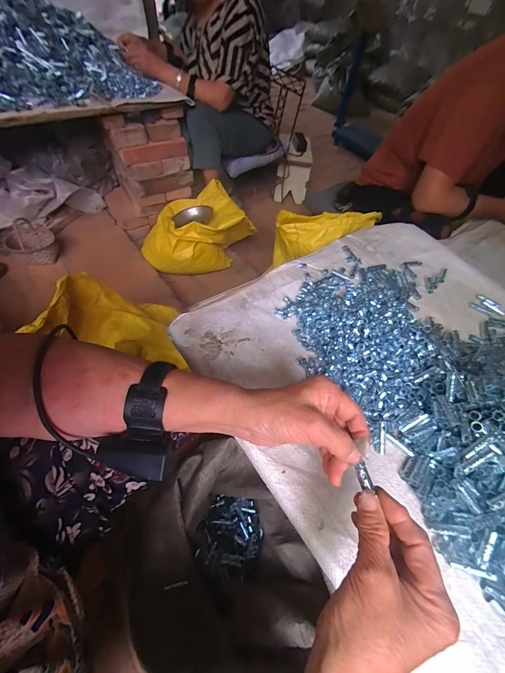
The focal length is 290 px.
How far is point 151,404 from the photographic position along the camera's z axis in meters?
0.27

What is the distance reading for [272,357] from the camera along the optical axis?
441mm

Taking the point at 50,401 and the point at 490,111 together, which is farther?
the point at 490,111

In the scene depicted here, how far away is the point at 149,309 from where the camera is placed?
73.2cm

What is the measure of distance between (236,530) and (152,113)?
4.320ft

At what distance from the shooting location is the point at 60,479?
1.009ft

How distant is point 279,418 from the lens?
252mm

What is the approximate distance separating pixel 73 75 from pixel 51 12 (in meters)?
0.48

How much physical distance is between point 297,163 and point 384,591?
6.054ft

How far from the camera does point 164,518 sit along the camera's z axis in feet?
1.72

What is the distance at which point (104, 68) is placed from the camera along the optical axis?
3.535 ft

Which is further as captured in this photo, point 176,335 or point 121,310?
point 121,310

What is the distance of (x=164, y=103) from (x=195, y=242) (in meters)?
0.48

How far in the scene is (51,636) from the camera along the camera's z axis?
26.0 cm

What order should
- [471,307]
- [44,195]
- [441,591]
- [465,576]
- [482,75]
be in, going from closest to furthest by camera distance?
[441,591]
[465,576]
[471,307]
[482,75]
[44,195]

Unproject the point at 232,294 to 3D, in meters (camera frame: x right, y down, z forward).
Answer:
(-0.036, -0.074, 0.509)

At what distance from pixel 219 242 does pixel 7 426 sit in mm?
1066

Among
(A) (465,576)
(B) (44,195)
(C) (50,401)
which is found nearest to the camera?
(C) (50,401)

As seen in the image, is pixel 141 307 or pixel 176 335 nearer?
pixel 176 335

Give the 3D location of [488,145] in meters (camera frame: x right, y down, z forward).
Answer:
(0.661, -0.535, 0.810)

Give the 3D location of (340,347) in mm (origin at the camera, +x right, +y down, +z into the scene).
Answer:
(134, 17, 442)

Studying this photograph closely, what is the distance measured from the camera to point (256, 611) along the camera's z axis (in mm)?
446

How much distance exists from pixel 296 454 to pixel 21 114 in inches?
45.84
